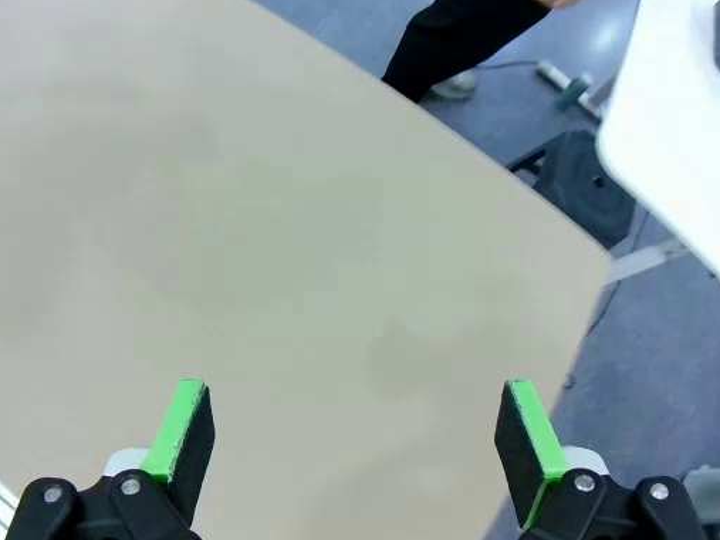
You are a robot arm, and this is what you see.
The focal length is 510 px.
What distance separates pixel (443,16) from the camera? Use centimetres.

102.7 cm

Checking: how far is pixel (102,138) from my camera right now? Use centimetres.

48.6 cm

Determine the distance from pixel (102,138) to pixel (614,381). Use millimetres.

1684 mm

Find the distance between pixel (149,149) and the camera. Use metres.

0.496 m

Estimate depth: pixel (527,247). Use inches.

22.8 in

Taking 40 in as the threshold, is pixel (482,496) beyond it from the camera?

no

